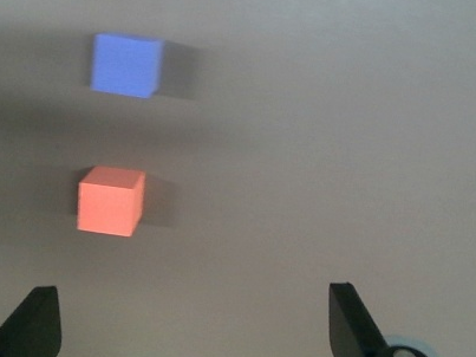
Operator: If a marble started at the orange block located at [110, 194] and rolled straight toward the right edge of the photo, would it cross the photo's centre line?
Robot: Yes
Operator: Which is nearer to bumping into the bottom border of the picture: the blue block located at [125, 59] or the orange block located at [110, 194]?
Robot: The orange block
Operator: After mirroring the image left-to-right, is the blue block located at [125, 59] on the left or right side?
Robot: Right
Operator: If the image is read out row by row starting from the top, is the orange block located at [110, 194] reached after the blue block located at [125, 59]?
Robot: Yes
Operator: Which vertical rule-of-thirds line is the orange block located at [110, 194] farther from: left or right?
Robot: Right
